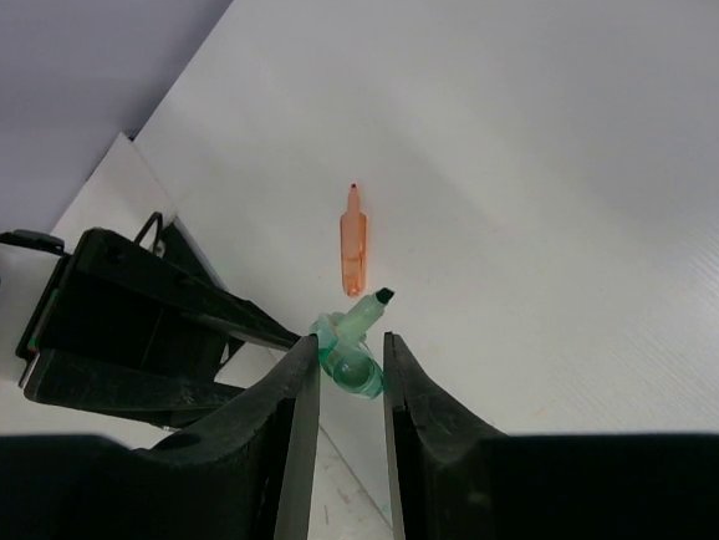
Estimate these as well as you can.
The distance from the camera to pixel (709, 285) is 355 mm.
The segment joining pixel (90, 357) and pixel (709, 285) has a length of 405 mm.
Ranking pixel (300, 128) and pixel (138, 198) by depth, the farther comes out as pixel (138, 198).
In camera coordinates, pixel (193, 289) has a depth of 247 mm.
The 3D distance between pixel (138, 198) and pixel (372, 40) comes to 382 mm.
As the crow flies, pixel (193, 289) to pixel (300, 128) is 360 mm.
